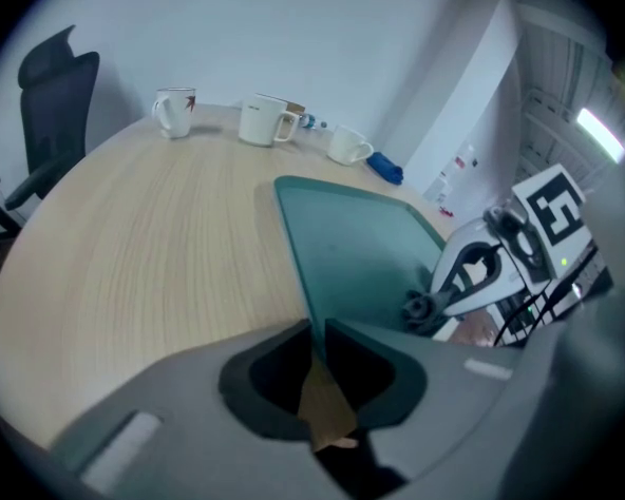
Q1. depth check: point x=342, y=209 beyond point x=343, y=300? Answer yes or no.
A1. Yes

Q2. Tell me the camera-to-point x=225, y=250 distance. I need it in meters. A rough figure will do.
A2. I'd say 0.12 m.

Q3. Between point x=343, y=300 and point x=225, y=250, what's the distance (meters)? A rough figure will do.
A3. Roughly 0.11 m.

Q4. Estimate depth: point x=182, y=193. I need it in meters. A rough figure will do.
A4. Close to 0.14 m.

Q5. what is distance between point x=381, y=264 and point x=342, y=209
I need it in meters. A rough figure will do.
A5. Looks like 0.10 m.

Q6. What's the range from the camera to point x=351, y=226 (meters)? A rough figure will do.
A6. Estimated at 0.21 m.

